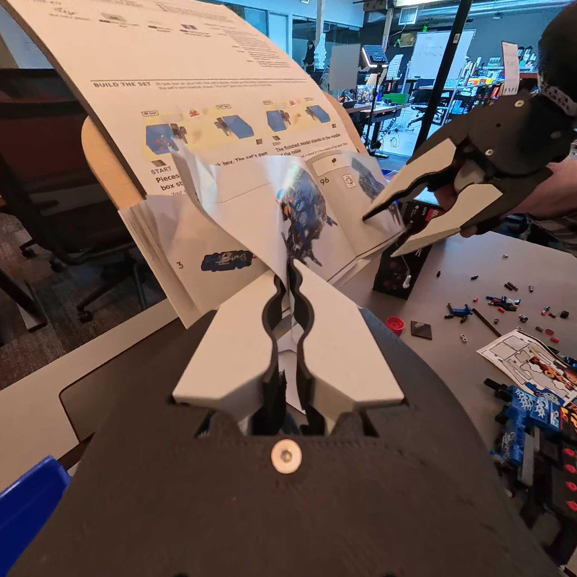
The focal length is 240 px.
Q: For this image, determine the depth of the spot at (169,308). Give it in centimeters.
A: 46.4 cm.
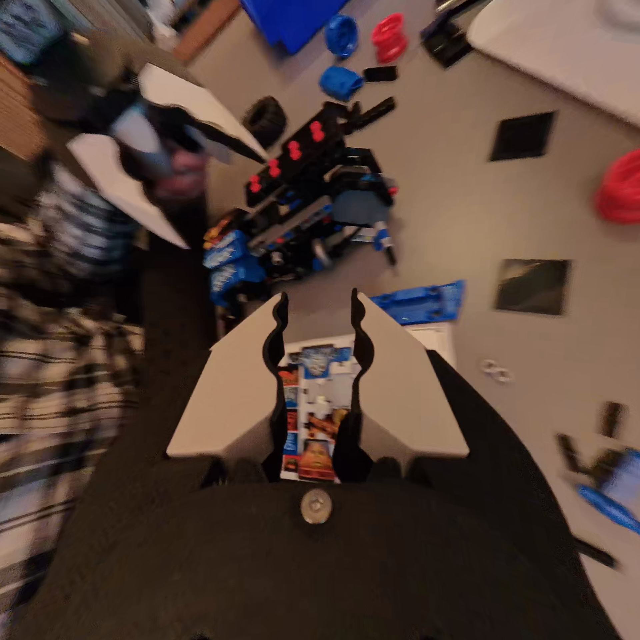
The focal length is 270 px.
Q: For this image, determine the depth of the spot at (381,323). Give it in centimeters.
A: 10.6 cm.
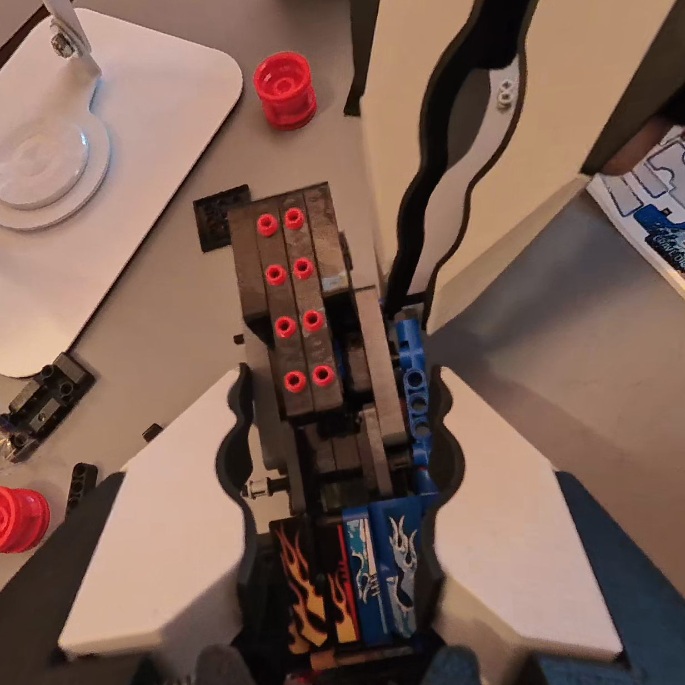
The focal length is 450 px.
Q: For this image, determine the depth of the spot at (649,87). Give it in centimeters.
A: 10.1 cm.
